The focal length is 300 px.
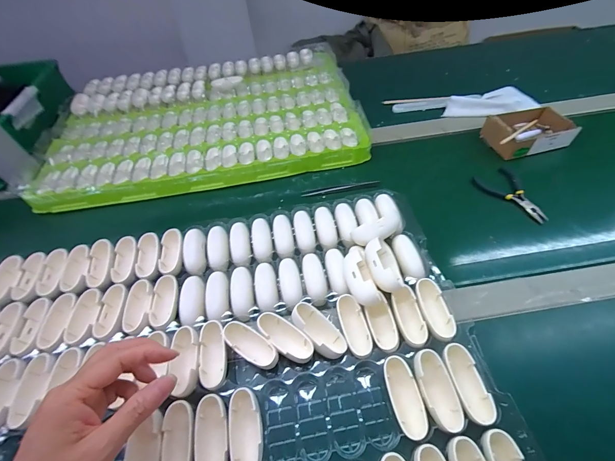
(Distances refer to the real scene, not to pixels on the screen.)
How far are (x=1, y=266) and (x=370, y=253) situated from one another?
1.637ft

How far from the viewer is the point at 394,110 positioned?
0.613 meters

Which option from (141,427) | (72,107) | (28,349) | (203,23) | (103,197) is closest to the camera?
(141,427)

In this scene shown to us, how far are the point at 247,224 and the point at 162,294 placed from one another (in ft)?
0.471

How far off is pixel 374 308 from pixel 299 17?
143.1 cm

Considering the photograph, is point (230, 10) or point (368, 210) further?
point (230, 10)

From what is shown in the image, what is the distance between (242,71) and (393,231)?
1.870 ft

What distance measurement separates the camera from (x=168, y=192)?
0.517m

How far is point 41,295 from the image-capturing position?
0.380 metres

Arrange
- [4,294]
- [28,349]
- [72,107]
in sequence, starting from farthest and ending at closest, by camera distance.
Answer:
[72,107]
[4,294]
[28,349]

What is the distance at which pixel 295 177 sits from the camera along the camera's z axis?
529 millimetres

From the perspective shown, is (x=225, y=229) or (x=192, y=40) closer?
(x=225, y=229)

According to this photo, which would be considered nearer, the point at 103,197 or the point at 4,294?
the point at 4,294

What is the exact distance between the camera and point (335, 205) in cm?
44.4

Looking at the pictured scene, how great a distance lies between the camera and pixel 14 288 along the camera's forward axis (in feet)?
1.284

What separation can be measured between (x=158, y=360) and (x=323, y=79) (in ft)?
2.074

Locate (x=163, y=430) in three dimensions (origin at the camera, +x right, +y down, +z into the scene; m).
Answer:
(-0.135, 0.187, 0.277)

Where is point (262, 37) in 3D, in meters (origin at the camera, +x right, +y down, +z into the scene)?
(-0.193, -0.834, 1.280)

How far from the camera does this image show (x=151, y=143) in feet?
1.847

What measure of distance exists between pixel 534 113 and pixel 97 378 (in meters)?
0.759

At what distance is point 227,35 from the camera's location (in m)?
1.299

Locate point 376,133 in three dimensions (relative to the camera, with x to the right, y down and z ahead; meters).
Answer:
(0.129, -0.180, 0.549)

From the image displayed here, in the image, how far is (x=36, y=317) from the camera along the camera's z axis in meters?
0.366
